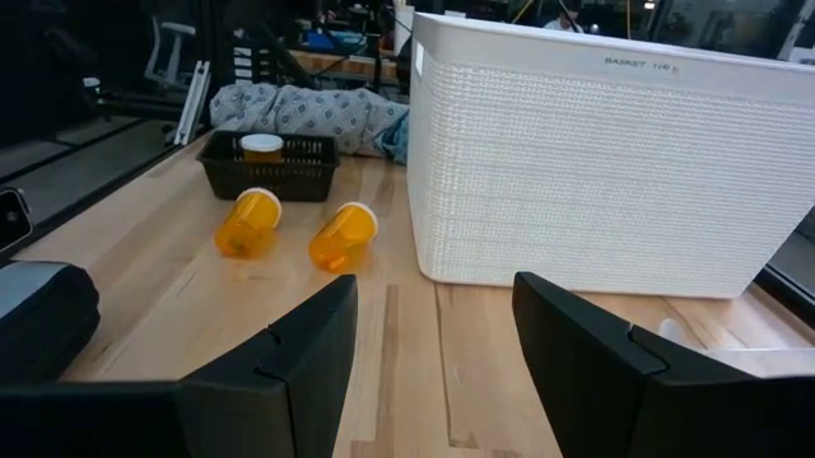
Q: From the camera, how far is the white basket near (613, 171)?
A. 32.5 cm
B. 239.0 cm
C. 122.9 cm
D. 63.2 cm
A: A
Q: Closer to the TCP: the orange pill bottle near (338, 246) or the small black basket near (298, 178)?
A. the small black basket
B. the orange pill bottle
A: B
Q: what sideways move puts the gripper in line with the white basket near (613, 171)?
A. 15.4 cm right
B. 15.4 cm left
A: A
